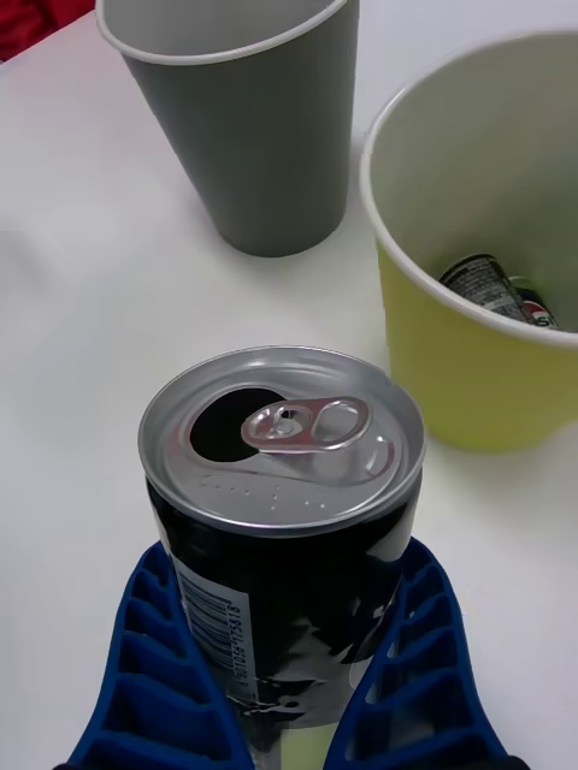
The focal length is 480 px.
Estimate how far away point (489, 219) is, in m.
0.37
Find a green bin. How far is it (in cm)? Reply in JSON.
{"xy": [482, 373], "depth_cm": 24.5}
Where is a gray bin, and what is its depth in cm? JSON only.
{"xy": [259, 144], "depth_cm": 37.4}
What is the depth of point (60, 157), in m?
0.64
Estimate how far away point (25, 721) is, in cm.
34.3
